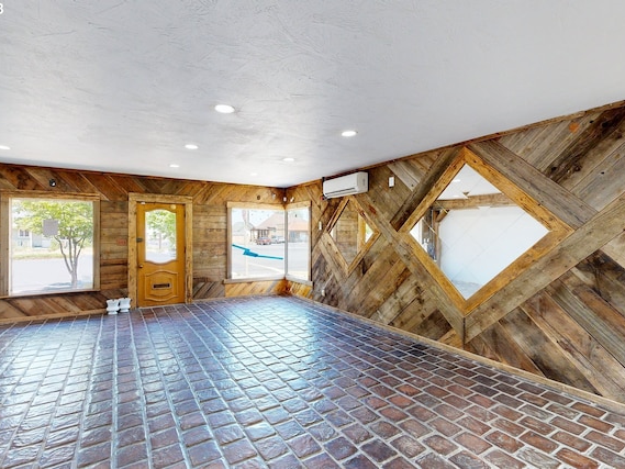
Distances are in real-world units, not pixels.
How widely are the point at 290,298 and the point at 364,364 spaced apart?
362 cm

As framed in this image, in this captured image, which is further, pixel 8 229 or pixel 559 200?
pixel 8 229

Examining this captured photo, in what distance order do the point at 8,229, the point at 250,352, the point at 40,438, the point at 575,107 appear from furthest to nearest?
the point at 8,229 → the point at 250,352 → the point at 575,107 → the point at 40,438

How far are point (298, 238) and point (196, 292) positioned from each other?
243 centimetres

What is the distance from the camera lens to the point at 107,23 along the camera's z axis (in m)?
1.62

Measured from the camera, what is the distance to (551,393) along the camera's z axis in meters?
2.92

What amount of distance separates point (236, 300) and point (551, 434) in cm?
543

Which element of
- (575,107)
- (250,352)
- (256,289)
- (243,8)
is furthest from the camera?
(256,289)

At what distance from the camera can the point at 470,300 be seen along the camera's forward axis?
377 cm

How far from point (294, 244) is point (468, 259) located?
4.04 meters

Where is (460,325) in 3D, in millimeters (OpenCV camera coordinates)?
(1743, 1075, 3833)

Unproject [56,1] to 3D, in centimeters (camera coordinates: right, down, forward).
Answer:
(-117, -107, 145)

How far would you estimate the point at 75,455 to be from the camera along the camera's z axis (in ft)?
6.66

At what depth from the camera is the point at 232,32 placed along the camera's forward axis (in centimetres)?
171

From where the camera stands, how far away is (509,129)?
10.8ft

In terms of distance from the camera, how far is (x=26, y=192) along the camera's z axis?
198 inches

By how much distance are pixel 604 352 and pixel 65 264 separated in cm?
718

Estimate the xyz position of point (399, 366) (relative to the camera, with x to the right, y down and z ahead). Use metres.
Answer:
(0.93, 1.42, 3.48)

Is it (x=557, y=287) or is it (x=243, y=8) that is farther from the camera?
(x=557, y=287)

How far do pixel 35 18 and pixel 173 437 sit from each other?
8.57ft

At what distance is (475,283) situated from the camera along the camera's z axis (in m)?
3.82

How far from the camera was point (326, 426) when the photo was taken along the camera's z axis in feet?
7.83
